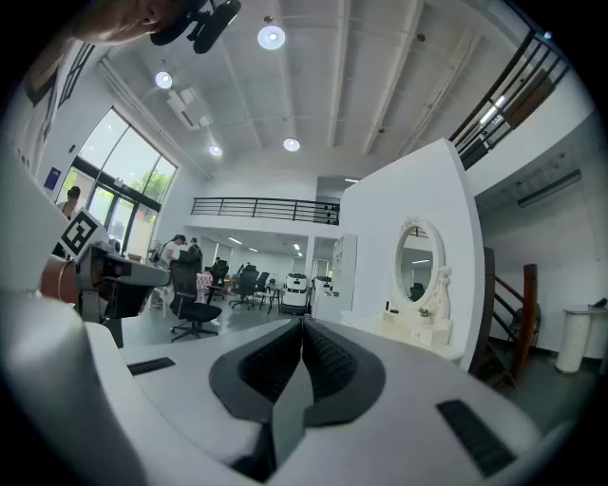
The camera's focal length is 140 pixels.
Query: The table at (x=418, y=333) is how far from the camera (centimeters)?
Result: roughly 59.2 cm
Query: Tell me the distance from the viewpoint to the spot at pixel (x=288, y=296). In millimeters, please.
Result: roughly 3627 mm
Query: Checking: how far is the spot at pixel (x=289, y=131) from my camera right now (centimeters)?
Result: roughly 454.8 cm
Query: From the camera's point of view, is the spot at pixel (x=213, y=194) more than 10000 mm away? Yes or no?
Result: no
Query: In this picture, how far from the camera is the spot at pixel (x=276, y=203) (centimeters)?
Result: roughly 510.1 cm
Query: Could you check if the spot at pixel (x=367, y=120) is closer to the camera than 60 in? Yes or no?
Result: no
